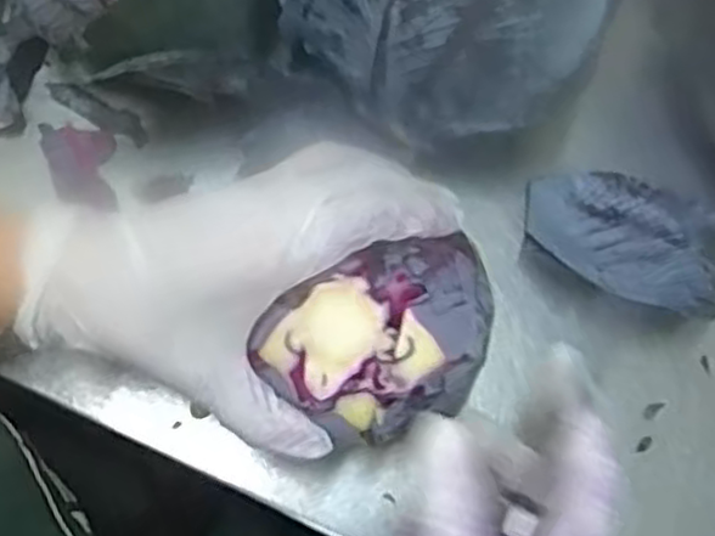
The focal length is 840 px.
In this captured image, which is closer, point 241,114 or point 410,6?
point 410,6

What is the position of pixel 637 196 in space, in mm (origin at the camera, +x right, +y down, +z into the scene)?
(146, -39, 464)

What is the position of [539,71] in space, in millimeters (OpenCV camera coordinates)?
(82, -91, 392)

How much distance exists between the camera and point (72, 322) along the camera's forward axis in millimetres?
302

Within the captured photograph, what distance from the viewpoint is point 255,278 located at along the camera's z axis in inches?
11.88

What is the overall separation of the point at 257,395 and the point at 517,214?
0.20m

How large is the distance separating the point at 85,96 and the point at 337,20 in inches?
6.12

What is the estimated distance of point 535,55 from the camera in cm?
38.7

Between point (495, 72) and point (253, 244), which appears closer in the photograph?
point (253, 244)

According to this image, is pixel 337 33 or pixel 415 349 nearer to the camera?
pixel 415 349

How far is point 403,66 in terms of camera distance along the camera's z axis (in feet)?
1.30

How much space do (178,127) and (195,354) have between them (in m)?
0.20

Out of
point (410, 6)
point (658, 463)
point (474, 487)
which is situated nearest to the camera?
point (474, 487)

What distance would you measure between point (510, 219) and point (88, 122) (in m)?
0.24

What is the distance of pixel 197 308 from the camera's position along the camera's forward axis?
305mm

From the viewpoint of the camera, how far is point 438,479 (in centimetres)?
29.4

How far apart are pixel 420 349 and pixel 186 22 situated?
0.620 feet

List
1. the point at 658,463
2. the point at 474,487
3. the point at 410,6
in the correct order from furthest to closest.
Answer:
1. the point at 658,463
2. the point at 410,6
3. the point at 474,487

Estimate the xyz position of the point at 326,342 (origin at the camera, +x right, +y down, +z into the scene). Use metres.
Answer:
(-0.013, 0.028, 0.323)

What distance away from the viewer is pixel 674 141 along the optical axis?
0.48 m

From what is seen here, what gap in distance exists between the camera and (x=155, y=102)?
46.4 cm

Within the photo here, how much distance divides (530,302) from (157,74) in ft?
0.73

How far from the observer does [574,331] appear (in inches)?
17.81
